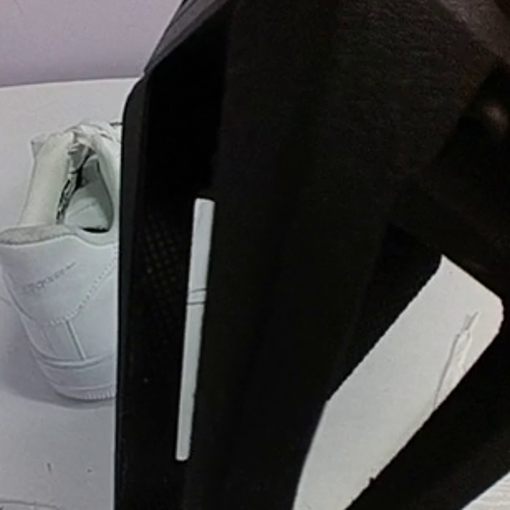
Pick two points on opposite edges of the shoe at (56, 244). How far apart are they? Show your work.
Actual size ≈ 15.1 cm
Edges: (54, 386), (59, 132)
Size in pixels = sqrt((59 - 54)^2 + (386 - 132)^2) = 254 px
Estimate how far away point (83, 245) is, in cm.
25.9
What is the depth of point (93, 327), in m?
0.28
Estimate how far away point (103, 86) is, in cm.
62.9
